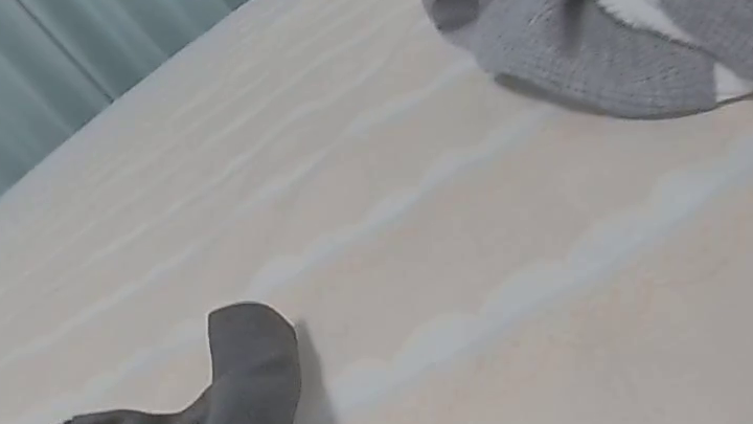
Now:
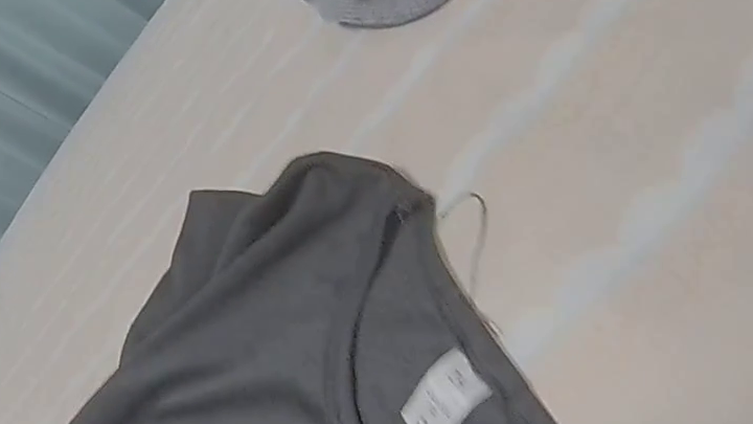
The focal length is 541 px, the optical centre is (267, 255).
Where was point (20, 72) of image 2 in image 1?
[81, 29]
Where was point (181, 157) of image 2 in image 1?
[208, 190]
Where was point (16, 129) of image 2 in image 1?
[55, 85]
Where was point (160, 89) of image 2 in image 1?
[214, 92]
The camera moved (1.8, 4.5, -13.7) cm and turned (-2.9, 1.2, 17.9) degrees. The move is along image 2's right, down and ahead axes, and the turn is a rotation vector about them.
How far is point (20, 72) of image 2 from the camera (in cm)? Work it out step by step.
Match in image 1: (81, 29)
Lens distortion: too large to triangulate
Depth by eye ≈ 144.8 cm
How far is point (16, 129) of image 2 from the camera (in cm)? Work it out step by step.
Match in image 1: (55, 85)
Lens distortion: too large to triangulate
Depth by eye ≈ 155.5 cm
